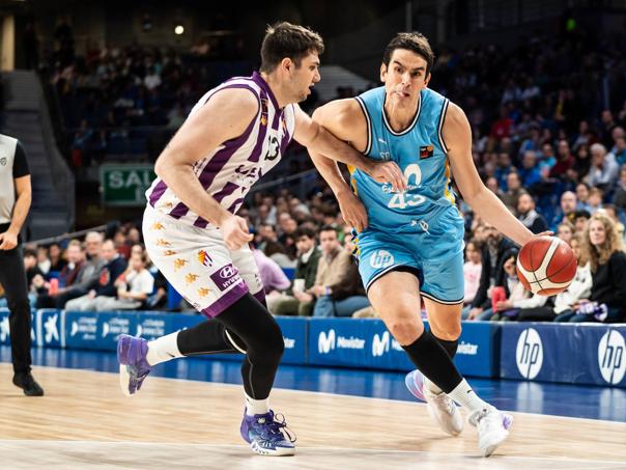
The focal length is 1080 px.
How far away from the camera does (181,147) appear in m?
4.45

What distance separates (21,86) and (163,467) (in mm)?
24883

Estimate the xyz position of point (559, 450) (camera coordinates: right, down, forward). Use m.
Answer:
(1.14, 1.00, 4.99)

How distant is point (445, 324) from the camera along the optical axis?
5.69 metres

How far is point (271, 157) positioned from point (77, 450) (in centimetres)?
157

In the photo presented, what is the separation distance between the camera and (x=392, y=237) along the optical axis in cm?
549

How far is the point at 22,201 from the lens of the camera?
751cm

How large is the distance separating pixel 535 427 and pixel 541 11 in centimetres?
1741

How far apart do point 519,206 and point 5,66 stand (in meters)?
23.6

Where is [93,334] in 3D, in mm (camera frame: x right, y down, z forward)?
(-2881, 1308, 14254)

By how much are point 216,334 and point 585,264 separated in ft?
17.5

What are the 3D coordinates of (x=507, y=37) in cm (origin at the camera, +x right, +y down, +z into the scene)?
(397, -402, 2210)

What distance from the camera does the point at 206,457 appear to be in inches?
185

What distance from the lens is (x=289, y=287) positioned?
12.6 m

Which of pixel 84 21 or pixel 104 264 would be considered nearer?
pixel 104 264

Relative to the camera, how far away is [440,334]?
226 inches

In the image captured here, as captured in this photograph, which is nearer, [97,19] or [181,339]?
[181,339]

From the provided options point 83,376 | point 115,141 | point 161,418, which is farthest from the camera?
point 115,141

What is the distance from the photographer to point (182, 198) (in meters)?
4.39

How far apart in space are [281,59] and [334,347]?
6.66m

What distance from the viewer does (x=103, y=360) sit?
12.1 meters

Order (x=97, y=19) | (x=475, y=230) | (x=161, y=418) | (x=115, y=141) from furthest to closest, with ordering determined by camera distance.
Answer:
(x=97, y=19) > (x=115, y=141) > (x=475, y=230) > (x=161, y=418)

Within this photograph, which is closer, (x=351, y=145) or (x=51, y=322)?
(x=351, y=145)
